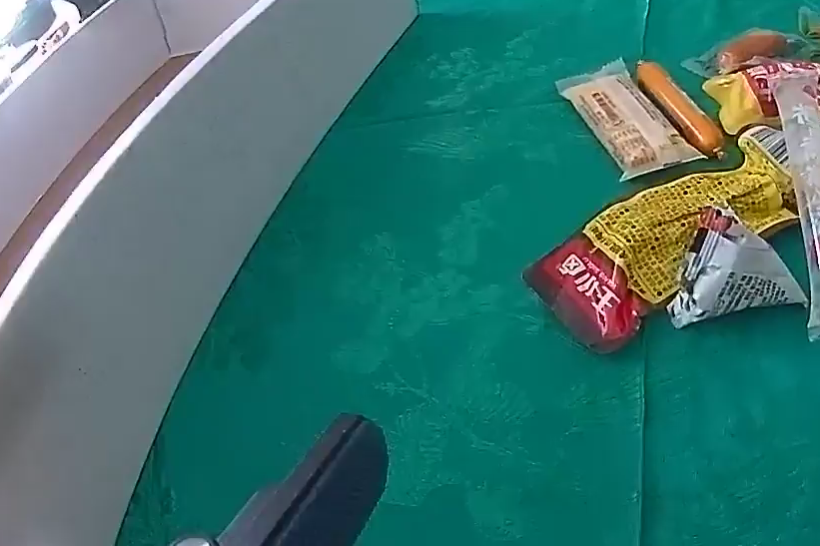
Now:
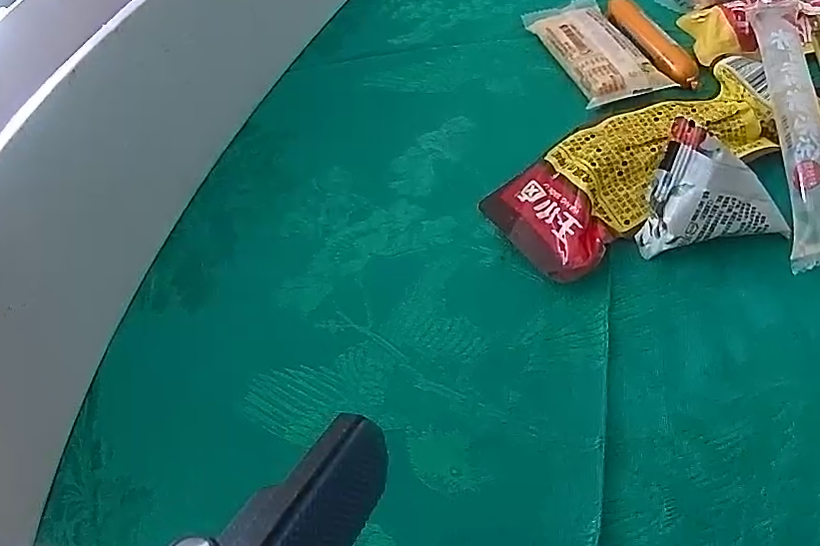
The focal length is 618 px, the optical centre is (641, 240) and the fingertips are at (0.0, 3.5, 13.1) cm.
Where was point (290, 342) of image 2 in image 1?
[351, 402]
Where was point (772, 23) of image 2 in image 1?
[793, 96]
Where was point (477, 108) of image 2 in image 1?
[516, 176]
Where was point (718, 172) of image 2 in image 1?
[742, 255]
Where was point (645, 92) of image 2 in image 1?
[675, 164]
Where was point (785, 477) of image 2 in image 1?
[798, 526]
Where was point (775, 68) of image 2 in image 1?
[795, 141]
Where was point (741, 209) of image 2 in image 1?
[763, 285]
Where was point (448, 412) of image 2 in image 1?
[501, 469]
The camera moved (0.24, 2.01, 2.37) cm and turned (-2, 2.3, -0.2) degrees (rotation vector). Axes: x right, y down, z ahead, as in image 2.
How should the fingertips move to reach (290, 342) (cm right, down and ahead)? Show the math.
Match in image 1: (351, 402)
Lens distortion: too large to triangulate
Estimated depth: about 20.1 cm
Right of the camera: about -13.1 cm
Down from the camera: about 3.8 cm
Offset = (right, down, depth) - fingertips = (-13.1, 3.8, 20.1) - (0.0, 3.5, 13.1) = (-13.1, 0.3, 7.0) cm
Would the fingertips close on that exact spot? no
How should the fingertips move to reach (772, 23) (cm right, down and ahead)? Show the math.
Match in image 1: (793, 96)
Lens distortion: too large to triangulate
Estimated depth: about 28.2 cm
Right of the camera: about 6.4 cm
Down from the camera: about -10.6 cm
Offset = (right, down, depth) - fingertips = (6.4, -10.6, 28.2) - (0.0, 3.5, 13.1) = (6.4, -14.1, 15.1) cm
Would the fingertips close on that exact spot? no
